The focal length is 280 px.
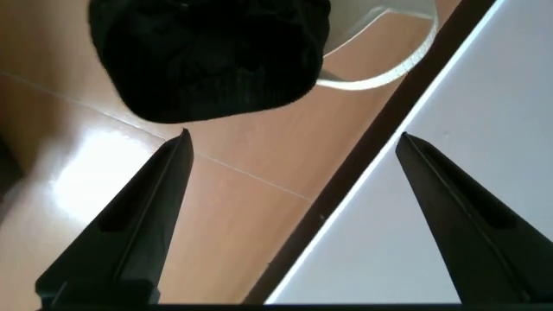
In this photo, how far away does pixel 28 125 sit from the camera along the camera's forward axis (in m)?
0.580

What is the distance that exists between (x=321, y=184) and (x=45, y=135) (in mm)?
688

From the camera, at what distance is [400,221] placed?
64.1cm

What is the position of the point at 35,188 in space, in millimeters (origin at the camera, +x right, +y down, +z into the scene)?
(-548, 75, 636)

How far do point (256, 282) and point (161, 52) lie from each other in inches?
33.58

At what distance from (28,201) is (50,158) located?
0.127 metres

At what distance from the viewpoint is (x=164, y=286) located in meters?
0.842

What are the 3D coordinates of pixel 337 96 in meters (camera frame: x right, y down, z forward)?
(0.158, -0.153, 0.724)

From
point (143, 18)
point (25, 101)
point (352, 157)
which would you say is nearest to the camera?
point (143, 18)

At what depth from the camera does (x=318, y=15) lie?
0.873ft

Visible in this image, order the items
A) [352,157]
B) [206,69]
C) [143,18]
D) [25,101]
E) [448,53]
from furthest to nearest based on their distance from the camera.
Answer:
[352,157] → [448,53] → [25,101] → [206,69] → [143,18]

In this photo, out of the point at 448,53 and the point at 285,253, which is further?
the point at 285,253

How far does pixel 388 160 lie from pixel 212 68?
1.836ft

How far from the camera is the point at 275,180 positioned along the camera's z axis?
797 mm

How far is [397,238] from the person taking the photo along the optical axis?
63.3 cm

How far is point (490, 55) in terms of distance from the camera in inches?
23.43

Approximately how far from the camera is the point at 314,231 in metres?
0.858

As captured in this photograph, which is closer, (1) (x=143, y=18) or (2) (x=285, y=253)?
(1) (x=143, y=18)

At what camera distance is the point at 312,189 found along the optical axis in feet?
2.766

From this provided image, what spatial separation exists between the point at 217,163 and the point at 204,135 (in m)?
0.085

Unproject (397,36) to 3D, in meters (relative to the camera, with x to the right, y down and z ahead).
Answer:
(0.296, -0.292, 0.688)

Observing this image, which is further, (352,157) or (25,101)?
(352,157)

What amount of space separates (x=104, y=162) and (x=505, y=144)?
0.826m
